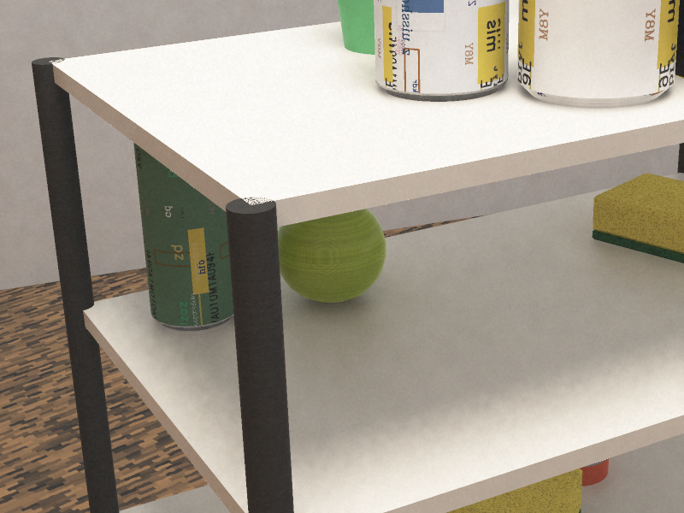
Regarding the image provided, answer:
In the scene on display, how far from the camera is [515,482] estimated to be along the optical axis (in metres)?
0.573

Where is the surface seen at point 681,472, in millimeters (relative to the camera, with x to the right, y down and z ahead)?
(234, 148, 846)

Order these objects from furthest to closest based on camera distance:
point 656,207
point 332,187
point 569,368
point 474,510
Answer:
point 656,207, point 474,510, point 569,368, point 332,187

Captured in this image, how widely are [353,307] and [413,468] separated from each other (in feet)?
0.613

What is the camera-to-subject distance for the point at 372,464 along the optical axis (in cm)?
57.9

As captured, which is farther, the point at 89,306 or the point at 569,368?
the point at 89,306

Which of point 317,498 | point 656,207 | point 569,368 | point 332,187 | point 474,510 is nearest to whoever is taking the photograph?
point 332,187

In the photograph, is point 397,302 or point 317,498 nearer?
point 317,498

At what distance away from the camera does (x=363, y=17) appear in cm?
68.5

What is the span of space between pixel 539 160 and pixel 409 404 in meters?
0.169

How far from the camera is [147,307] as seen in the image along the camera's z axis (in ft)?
2.485

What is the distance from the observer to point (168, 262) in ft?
2.311

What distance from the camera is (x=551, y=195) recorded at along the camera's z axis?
4905 millimetres

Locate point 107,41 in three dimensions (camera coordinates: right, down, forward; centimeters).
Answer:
(-78.7, -72.1, 412.5)

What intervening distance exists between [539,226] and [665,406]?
0.264m

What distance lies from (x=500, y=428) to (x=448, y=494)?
2.45 inches

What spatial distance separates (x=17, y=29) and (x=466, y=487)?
373.1cm

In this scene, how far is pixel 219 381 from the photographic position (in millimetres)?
662

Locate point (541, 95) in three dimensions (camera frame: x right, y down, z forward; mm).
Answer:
(94, -76, 581)

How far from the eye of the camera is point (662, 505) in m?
0.809

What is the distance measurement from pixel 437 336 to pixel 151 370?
6.41 inches

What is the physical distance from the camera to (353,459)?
1.914 feet
